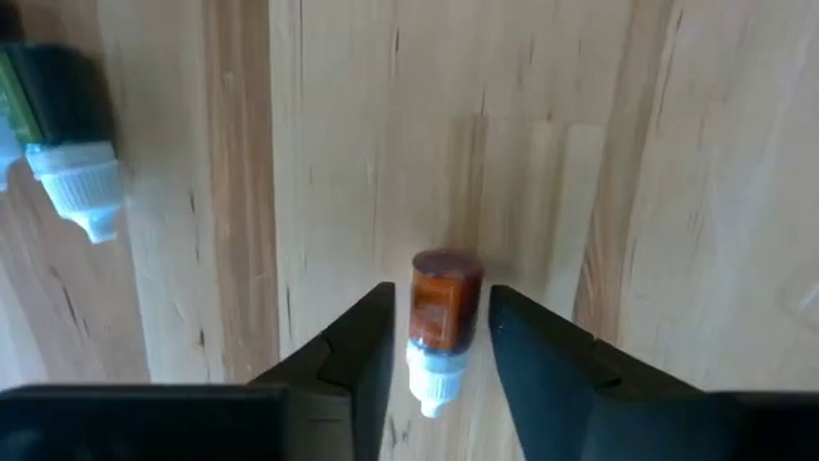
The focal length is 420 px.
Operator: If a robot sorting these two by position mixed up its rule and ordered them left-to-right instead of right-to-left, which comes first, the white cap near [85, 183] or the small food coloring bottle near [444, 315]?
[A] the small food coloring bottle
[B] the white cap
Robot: [B] the white cap
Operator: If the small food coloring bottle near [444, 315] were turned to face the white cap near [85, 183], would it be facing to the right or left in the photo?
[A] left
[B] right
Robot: [A] left
